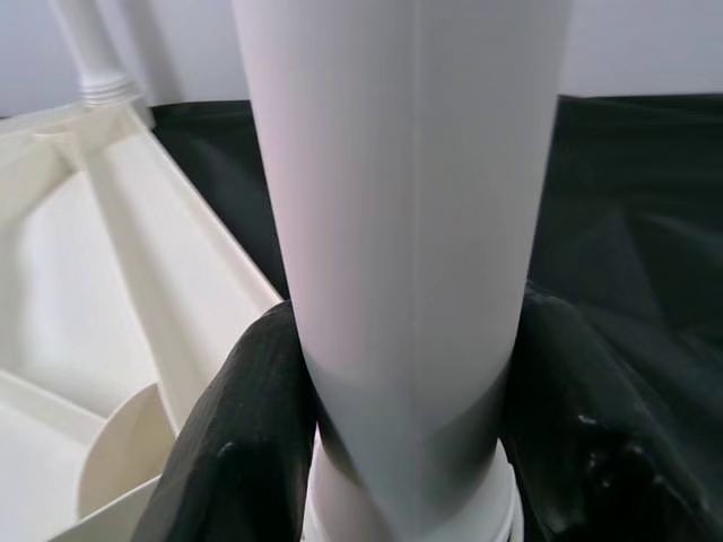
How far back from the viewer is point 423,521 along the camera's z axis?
0.076m

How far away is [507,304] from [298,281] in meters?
0.028

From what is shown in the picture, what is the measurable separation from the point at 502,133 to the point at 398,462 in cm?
4.9

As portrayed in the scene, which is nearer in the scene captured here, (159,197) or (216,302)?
(216,302)

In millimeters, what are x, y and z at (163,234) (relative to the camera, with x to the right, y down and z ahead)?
(-118, -19, 272)

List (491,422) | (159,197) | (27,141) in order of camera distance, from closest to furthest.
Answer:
1. (491,422)
2. (159,197)
3. (27,141)

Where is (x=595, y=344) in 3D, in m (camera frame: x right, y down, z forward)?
(0.033, 0.011, 0.064)

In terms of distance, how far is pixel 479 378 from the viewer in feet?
0.209

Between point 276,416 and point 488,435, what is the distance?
0.035m

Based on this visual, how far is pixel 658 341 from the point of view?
0.207 metres

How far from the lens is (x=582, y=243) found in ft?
0.886

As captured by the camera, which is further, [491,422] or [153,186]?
[153,186]

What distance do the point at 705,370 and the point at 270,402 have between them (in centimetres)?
20.4

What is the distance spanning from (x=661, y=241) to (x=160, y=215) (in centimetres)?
30.3

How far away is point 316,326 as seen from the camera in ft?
0.202

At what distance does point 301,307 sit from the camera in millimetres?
63

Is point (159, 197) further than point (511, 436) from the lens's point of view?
Yes

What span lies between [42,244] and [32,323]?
3.72 inches

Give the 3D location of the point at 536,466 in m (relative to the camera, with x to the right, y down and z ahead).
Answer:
(0.026, 0.029, 0.067)

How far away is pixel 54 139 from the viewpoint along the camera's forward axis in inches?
17.22

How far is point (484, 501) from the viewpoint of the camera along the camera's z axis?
0.266 feet

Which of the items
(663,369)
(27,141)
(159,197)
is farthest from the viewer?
(27,141)

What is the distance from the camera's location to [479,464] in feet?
0.248
